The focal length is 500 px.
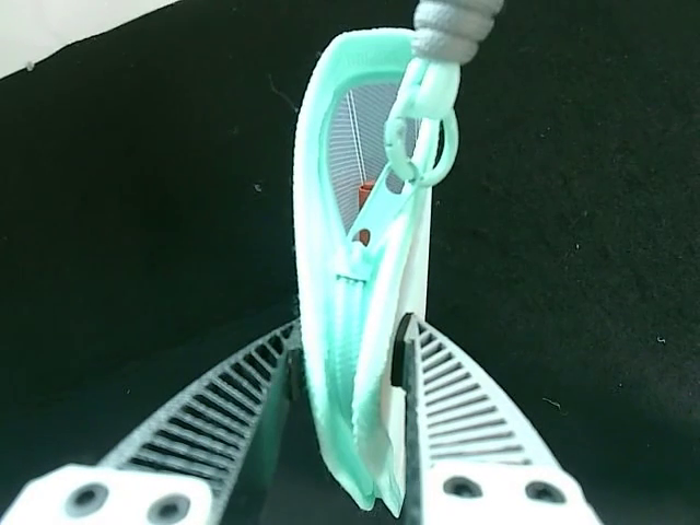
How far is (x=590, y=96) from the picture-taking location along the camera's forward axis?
0.345m

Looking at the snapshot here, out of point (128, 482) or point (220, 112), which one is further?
point (220, 112)

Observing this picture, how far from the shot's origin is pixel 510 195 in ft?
1.089

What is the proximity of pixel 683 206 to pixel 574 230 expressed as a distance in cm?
7.3

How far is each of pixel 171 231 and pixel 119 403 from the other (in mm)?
116

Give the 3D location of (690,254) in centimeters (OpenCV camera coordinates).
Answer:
(22.4, -0.1, 31.6)

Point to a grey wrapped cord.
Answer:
(448, 28)

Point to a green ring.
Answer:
(421, 147)

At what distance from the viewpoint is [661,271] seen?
315 mm

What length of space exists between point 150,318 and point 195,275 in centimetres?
4.0

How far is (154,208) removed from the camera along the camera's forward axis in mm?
347

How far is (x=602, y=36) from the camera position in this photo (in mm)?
356

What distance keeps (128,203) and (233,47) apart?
14.0 cm

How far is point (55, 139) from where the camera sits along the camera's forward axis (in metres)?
0.367

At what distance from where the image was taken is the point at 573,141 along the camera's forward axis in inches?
13.33

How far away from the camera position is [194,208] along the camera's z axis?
1.132 feet

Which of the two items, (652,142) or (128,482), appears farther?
(652,142)

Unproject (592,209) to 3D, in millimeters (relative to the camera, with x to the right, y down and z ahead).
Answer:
(166, -30, 327)
